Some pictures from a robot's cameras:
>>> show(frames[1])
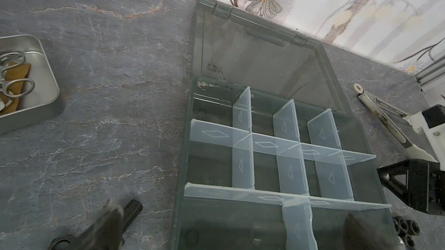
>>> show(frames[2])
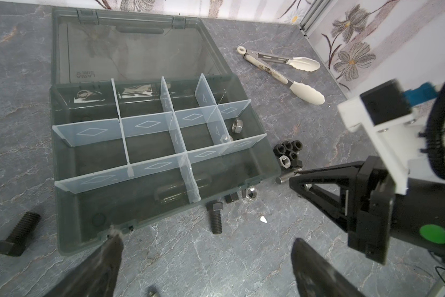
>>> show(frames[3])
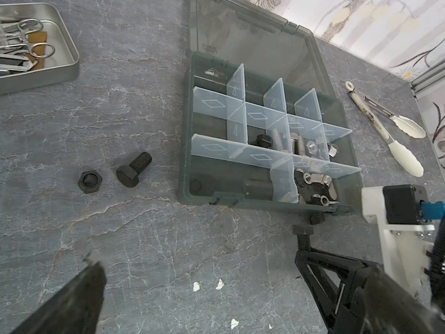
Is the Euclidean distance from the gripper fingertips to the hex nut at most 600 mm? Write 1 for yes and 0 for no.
1
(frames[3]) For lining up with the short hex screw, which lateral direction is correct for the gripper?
left
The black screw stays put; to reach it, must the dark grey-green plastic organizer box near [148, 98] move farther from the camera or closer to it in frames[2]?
closer
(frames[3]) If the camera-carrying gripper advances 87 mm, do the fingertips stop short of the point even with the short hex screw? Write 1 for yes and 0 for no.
1
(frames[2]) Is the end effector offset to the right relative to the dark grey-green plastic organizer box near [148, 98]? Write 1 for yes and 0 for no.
1
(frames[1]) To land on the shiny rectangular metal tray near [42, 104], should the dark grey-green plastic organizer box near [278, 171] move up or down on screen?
up
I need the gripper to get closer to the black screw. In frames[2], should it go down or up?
down
